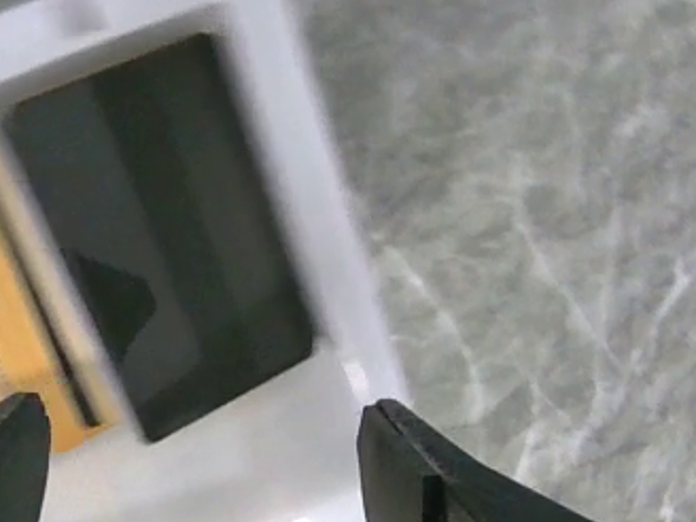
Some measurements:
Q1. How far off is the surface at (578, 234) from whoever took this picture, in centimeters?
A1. 25.5 centimeters

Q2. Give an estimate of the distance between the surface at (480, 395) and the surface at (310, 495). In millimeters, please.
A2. 98 millimeters

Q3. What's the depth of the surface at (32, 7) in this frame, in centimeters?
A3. 13.5 centimeters

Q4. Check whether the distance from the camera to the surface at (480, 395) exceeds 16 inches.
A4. no

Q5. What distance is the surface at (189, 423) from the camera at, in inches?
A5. 8.3 inches

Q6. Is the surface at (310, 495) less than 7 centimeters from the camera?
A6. no

